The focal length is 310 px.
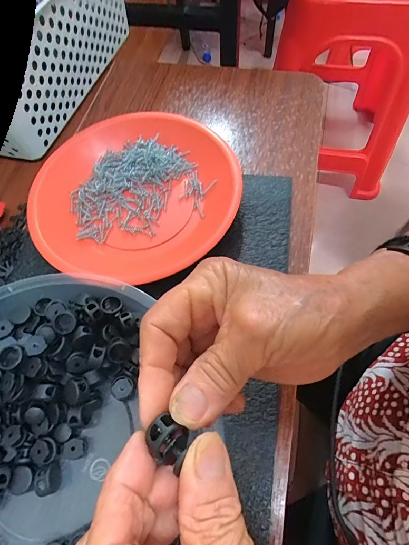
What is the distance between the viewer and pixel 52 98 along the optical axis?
344 mm

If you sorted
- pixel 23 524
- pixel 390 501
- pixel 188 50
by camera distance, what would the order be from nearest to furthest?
pixel 23 524 < pixel 390 501 < pixel 188 50

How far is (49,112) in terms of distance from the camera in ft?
1.142

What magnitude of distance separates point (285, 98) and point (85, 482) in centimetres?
43.0

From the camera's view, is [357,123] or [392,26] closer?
[392,26]

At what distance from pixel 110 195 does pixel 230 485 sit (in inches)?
10.54

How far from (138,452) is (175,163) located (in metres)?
0.267

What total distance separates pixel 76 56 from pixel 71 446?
0.398 m

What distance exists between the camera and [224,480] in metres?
0.124

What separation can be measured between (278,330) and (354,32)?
67.3cm

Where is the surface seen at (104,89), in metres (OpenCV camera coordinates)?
(-0.134, -0.244, 0.420)

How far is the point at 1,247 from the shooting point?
0.312 metres

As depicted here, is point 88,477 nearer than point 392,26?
Yes

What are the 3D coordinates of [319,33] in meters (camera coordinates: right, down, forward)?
(0.218, -0.454, 0.597)

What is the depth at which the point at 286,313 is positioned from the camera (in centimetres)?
13.9

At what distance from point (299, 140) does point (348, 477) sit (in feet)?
1.111

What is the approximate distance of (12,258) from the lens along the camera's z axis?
0.304m

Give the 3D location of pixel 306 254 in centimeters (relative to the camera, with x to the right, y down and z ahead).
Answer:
(9.4, -1.6, 29.1)

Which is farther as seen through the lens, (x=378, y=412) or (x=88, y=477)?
(x=378, y=412)

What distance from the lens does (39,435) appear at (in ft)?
0.722

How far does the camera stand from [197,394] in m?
0.141

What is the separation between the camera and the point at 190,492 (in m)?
0.118

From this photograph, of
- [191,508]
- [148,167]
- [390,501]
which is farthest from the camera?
[148,167]
